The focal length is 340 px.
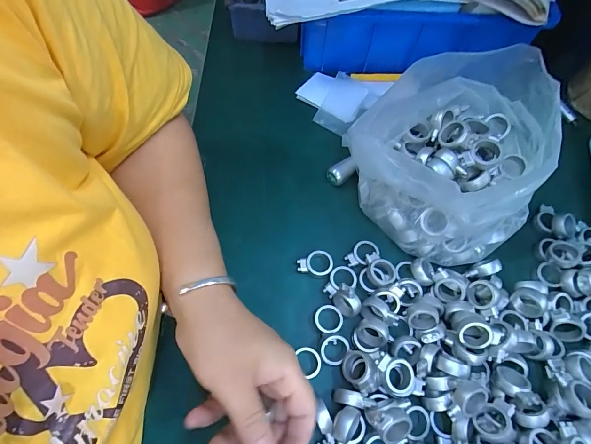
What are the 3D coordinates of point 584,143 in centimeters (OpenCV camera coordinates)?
(34.2, -9.2, 42.0)

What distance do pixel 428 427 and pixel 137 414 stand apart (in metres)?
0.227

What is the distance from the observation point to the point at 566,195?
439 millimetres

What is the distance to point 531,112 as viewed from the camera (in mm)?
318

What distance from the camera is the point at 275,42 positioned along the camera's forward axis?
0.481 m

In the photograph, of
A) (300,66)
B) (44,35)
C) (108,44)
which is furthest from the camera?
(300,66)

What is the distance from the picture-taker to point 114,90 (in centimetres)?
20.3

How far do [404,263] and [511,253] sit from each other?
0.126 meters

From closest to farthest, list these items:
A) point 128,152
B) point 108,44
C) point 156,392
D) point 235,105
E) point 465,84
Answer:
point 108,44 → point 128,152 → point 156,392 → point 465,84 → point 235,105

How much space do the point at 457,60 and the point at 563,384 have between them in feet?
0.941

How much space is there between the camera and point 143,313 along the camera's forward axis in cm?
20.9

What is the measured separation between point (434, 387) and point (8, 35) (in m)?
0.340

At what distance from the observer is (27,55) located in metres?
0.145

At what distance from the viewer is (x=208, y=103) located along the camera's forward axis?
408 mm

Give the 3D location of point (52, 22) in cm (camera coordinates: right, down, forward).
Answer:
(-11.1, -9.1, 15.5)

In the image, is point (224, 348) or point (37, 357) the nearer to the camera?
point (37, 357)

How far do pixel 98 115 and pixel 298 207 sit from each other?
0.692 feet

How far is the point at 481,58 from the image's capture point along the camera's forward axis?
31.6 centimetres

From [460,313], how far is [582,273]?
0.426 ft

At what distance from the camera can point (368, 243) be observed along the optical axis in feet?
1.118

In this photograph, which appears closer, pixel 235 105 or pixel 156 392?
pixel 156 392

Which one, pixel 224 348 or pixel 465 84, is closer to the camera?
pixel 224 348

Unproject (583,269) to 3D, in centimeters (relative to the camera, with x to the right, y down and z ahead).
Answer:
(26.8, 4.5, 32.6)
